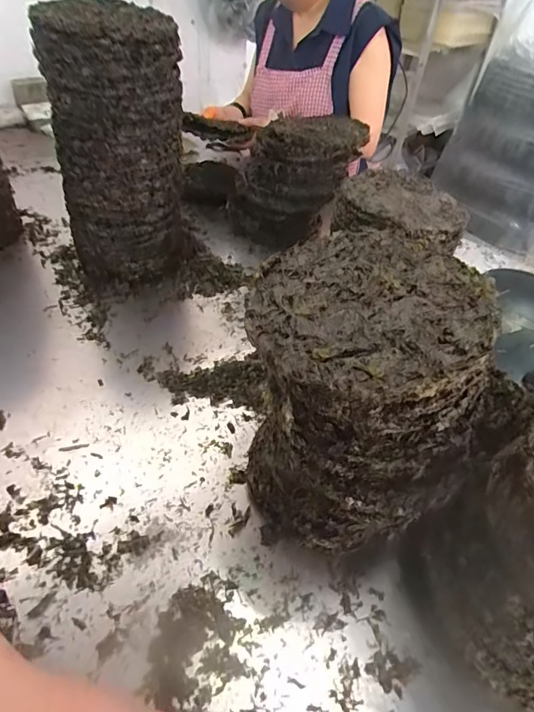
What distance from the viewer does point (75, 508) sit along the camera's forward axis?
1.668 ft

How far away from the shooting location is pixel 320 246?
0.418 meters

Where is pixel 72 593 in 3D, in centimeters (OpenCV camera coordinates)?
(-19.6, 24.0, 44.5)

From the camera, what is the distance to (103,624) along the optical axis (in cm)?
42.9

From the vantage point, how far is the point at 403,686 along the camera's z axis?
0.411m

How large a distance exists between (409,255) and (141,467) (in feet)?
1.312

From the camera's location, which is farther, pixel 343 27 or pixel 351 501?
pixel 343 27

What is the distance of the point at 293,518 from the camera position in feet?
1.590

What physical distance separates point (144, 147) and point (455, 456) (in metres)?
0.614

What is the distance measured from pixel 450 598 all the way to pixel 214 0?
174.7 centimetres

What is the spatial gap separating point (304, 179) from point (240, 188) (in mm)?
143

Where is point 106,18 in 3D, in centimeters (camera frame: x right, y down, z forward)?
(-22.0, -46.2, 60.1)

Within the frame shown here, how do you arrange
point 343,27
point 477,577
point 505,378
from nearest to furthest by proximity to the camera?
point 477,577 < point 505,378 < point 343,27

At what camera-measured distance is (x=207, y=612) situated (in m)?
0.440

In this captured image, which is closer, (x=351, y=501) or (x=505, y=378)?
(x=351, y=501)

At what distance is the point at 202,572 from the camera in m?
0.469

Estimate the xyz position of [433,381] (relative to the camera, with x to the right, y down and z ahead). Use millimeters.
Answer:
(114, 18, 301)

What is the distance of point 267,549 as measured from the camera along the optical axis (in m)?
0.493

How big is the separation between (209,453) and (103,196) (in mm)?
451

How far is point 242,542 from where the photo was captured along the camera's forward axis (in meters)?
0.496

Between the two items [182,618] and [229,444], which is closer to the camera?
[182,618]

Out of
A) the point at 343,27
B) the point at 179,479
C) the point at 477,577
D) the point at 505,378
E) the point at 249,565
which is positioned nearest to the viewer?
the point at 477,577

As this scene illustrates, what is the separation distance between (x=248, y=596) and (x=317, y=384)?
10.91 inches
